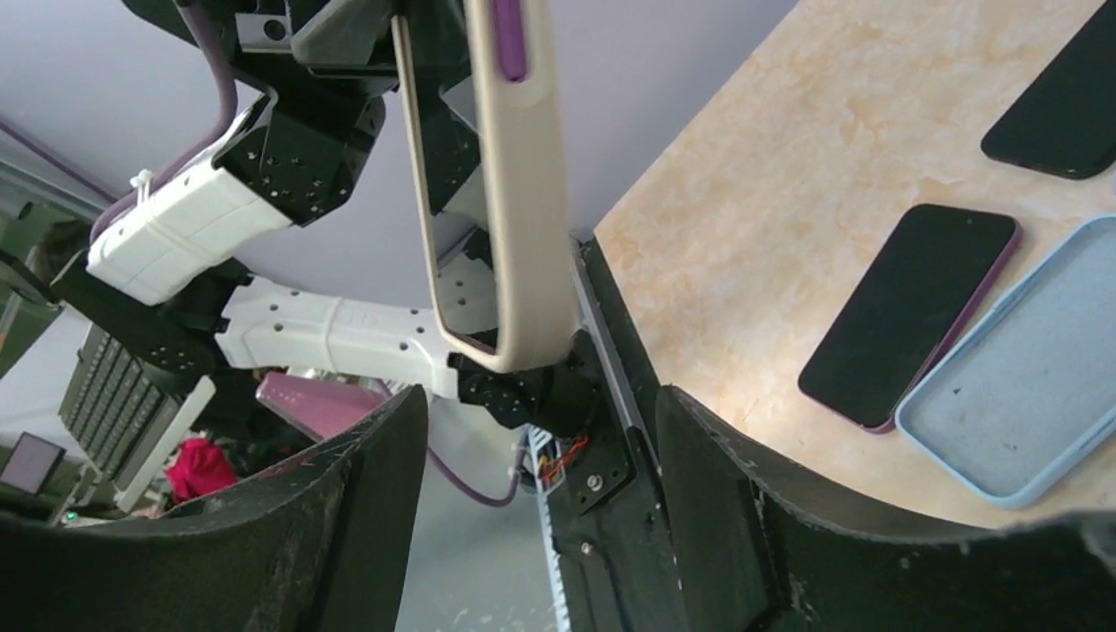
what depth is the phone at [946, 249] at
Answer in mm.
342 mm
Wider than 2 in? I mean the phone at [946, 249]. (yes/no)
Yes
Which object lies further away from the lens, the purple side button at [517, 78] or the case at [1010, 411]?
The case
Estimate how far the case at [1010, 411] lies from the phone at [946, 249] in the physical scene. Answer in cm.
10.6 cm
